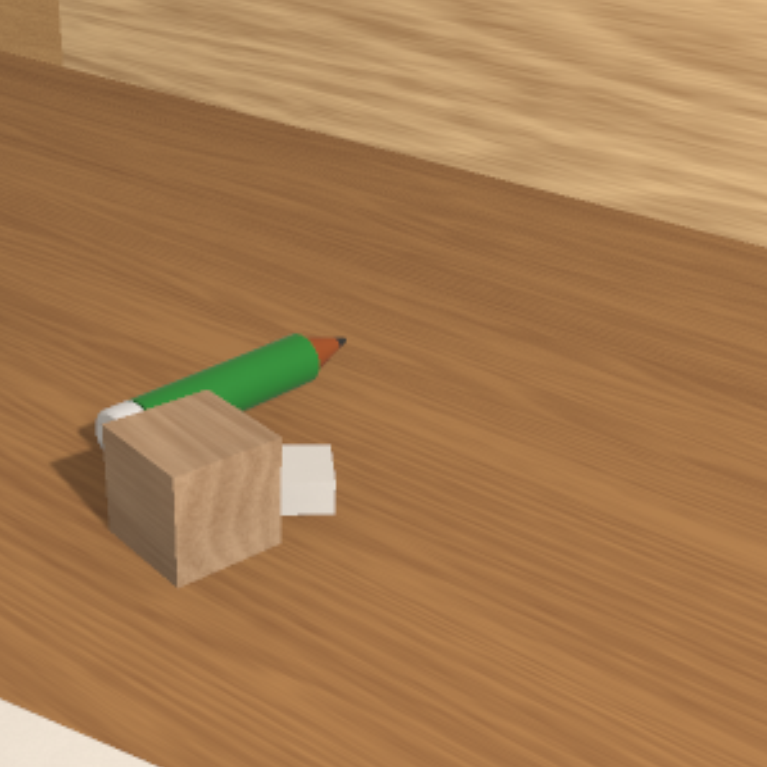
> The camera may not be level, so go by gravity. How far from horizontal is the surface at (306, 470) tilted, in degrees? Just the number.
2
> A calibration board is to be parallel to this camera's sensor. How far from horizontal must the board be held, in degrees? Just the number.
63
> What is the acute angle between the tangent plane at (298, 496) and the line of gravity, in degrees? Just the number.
2
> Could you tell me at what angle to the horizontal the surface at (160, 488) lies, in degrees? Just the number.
89
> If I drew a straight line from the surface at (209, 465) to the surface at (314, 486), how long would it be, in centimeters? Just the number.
4.2
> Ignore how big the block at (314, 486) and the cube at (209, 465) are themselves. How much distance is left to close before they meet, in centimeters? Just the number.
0.5
